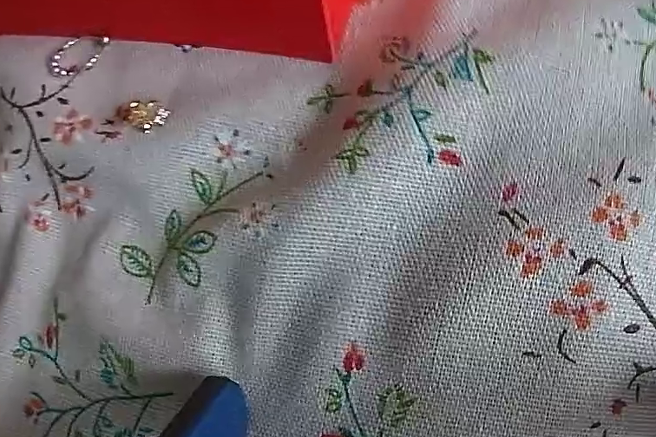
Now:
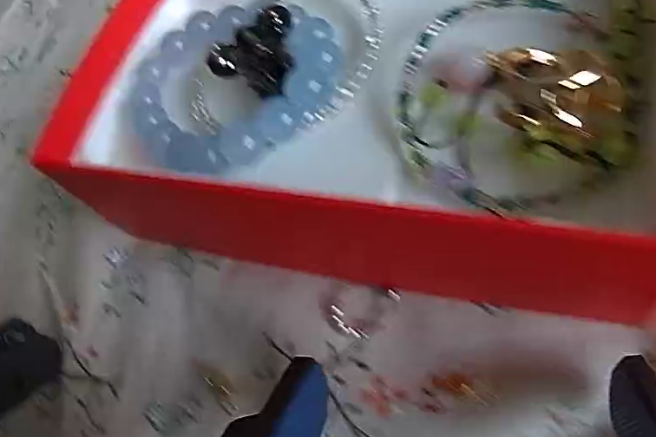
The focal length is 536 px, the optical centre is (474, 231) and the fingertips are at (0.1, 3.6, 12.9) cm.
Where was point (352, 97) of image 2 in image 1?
out of view
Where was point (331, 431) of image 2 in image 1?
[27, 167]
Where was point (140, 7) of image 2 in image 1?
out of view
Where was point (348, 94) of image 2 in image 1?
out of view
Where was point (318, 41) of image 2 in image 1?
out of view
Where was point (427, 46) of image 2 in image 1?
out of view
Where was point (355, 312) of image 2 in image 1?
[73, 59]
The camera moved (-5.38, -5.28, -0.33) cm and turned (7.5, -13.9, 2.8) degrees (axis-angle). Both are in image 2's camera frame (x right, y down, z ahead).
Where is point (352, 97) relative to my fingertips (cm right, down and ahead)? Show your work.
Match in image 1: out of view, so can't triangulate
Depth: about 14.3 cm
Right of the camera: about -3.4 cm
Down from the camera: about -3.7 cm
Offset = (right, down, depth) - fingertips = (-3.4, -3.7, 14.3) - (0.1, 3.6, 12.9) = (-3.5, -7.3, 1.4) cm
Would the fingertips close on that exact spot? no
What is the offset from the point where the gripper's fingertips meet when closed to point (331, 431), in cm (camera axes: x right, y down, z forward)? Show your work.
Match in image 1: (27, 167)
Lens distortion: too large to triangulate
Depth: about 14.3 cm
Right of the camera: about -4.1 cm
Down from the camera: about 5.8 cm
Offset = (right, down, depth) - fingertips = (-4.1, 5.8, 14.3) - (0.1, 3.6, 12.9) = (-4.2, 2.2, 1.4) cm
Would the fingertips close on that exact spot? no
